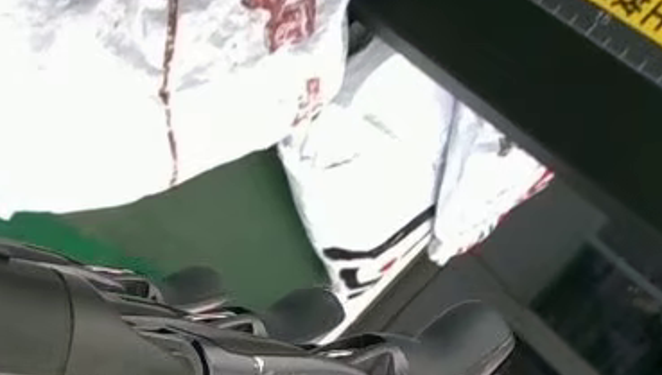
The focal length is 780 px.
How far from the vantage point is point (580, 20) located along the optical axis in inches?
13.70

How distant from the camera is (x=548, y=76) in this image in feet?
1.137

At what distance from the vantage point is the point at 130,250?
51.6 centimetres

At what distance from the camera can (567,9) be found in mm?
352

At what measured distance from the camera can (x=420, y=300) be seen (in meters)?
2.395

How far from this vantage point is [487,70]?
0.358 metres

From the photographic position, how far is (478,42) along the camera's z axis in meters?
0.364

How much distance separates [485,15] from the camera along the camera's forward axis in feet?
1.202

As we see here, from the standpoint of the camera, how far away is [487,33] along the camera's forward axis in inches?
14.29
